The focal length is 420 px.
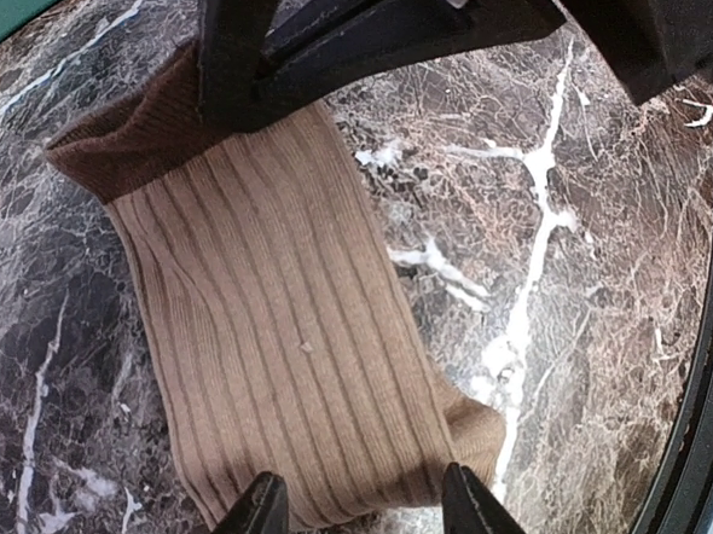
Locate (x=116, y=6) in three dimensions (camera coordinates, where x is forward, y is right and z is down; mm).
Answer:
(168, -130, -142)

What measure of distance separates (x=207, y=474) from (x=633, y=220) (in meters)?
0.200

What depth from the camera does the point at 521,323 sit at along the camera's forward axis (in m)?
0.143

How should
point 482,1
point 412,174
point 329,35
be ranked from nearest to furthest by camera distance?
point 482,1 → point 329,35 → point 412,174

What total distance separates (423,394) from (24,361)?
0.475ft

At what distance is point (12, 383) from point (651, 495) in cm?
26.5

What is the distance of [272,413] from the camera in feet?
0.377

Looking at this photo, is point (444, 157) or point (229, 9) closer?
point (229, 9)

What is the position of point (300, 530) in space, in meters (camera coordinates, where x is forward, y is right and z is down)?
(0.112, -0.018, 0.084)

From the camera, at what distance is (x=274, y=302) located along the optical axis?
0.118 m

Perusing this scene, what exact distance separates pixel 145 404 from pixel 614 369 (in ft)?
0.577

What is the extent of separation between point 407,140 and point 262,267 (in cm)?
8.0

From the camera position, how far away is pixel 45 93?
150 mm

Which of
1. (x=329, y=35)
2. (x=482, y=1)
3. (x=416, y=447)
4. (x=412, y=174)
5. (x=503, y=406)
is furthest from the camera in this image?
(x=412, y=174)

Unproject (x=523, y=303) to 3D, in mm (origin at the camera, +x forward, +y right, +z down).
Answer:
(145, 62, 14)

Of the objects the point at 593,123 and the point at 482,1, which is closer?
the point at 482,1

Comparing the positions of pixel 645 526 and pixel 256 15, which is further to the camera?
pixel 645 526

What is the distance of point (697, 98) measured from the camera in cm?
19.7

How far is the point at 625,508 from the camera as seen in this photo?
12.6 centimetres

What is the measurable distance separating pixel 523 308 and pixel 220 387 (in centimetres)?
10.9

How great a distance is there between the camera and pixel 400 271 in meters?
0.143

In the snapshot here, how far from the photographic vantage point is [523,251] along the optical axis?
0.150 metres

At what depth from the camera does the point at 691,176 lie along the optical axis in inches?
6.90
